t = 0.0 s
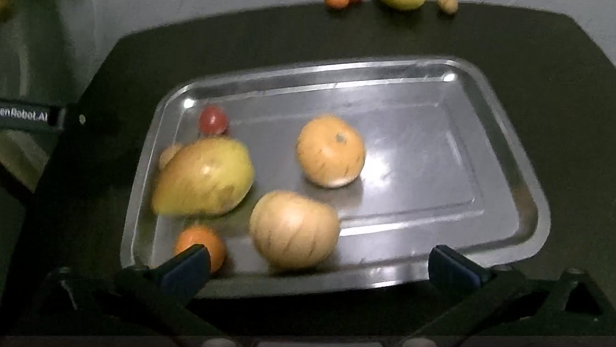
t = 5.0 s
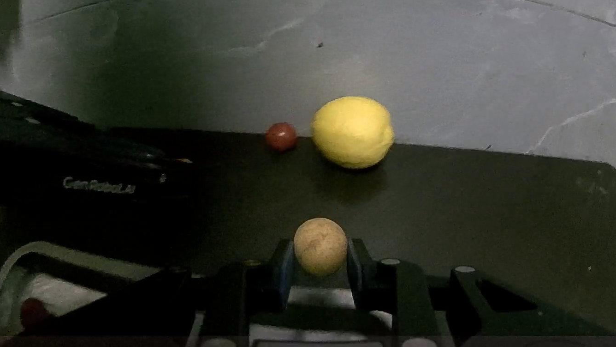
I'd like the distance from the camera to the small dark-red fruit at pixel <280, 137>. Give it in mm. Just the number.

257

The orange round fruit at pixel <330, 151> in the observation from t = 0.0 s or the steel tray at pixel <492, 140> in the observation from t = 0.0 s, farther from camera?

steel tray

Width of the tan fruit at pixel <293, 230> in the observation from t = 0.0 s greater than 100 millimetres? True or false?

false

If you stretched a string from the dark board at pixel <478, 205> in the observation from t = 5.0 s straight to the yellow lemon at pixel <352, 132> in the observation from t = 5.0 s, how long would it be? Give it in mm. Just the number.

105

